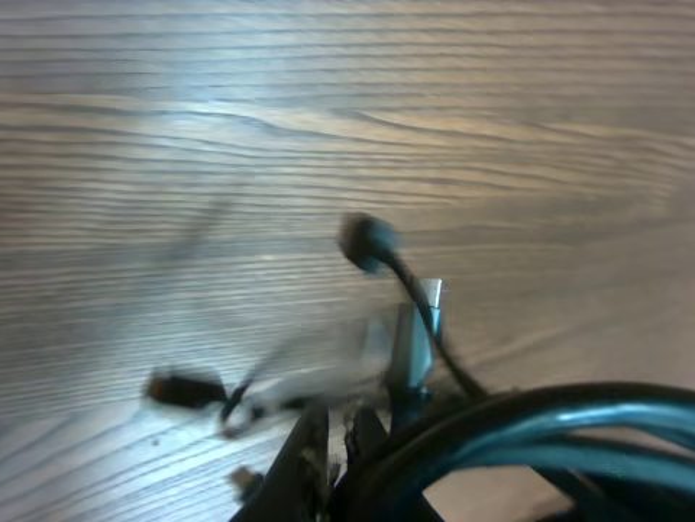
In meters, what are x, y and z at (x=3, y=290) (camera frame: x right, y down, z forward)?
(-0.167, 0.014, 0.226)

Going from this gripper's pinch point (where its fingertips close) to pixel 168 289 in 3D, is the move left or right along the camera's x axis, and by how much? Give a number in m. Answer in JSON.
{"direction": "left", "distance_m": 0.097}

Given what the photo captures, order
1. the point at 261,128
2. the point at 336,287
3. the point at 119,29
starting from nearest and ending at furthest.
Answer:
the point at 119,29
the point at 261,128
the point at 336,287

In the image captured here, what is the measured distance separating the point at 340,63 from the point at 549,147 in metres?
0.17

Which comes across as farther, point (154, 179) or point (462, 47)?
point (462, 47)

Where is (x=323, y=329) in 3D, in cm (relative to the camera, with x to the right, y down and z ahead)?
(-1.5, 4.4, 30.3)

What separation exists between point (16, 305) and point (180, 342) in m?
0.08

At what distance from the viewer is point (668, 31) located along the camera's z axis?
35.9 cm

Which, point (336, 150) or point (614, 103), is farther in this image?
point (614, 103)

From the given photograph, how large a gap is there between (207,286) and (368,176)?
4.54 inches

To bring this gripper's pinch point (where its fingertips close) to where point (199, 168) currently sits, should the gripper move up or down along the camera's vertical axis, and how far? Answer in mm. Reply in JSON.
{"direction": "up", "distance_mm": 82}

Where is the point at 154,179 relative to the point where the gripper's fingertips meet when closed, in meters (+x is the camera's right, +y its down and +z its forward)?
(-0.098, -0.076, 0.145)

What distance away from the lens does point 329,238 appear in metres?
0.29

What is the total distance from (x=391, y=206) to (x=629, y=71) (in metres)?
0.22

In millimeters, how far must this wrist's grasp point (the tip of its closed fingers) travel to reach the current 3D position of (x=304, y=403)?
226

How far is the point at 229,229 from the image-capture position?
0.26 m

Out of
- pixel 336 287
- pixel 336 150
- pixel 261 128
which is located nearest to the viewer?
pixel 261 128

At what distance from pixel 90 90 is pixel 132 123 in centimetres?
2.2

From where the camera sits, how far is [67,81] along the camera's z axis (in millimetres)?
215

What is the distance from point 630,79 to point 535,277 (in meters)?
0.17

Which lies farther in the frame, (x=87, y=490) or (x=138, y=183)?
(x=87, y=490)

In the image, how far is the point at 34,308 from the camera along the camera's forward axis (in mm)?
233

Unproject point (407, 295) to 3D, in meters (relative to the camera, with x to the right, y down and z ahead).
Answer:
(0.041, 0.023, 0.323)

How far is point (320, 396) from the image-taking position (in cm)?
31.6

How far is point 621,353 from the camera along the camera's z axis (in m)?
0.44

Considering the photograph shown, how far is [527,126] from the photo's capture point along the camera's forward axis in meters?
0.33

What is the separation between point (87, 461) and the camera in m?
0.26
